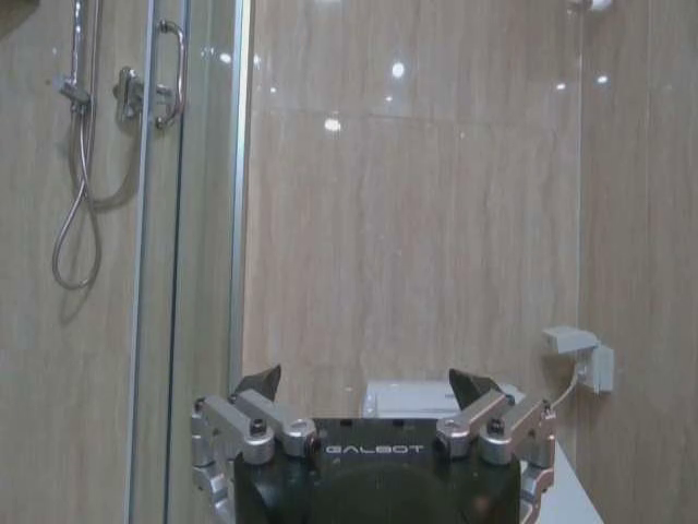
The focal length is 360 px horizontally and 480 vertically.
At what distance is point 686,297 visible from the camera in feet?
2.501

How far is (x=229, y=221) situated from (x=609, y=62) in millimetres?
1160

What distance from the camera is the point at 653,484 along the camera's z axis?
0.819 metres

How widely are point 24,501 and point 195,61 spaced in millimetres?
986

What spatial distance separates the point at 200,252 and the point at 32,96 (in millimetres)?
712

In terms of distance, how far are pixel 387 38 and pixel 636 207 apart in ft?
2.577

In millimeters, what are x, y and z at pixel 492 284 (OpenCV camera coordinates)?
(447, 45, 1094)

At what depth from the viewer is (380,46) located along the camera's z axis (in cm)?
111.3

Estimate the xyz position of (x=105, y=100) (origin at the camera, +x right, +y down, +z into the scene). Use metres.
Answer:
(-0.734, -0.371, 1.064)

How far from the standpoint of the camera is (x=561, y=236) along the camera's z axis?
3.631 feet

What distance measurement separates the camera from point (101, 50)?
1.077 meters

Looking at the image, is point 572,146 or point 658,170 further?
point 572,146

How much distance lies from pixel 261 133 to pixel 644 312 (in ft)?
3.624

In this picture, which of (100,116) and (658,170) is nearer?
(658,170)

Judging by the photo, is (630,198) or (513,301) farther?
(513,301)

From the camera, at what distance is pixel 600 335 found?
1.005 meters

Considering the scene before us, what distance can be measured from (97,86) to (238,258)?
585 mm

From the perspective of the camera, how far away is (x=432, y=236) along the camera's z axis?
109.8 cm

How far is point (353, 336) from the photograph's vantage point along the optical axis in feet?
3.445

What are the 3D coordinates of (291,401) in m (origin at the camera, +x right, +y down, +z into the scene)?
(-0.164, 0.293, 1.014)

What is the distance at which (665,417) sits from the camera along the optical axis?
79.6 centimetres
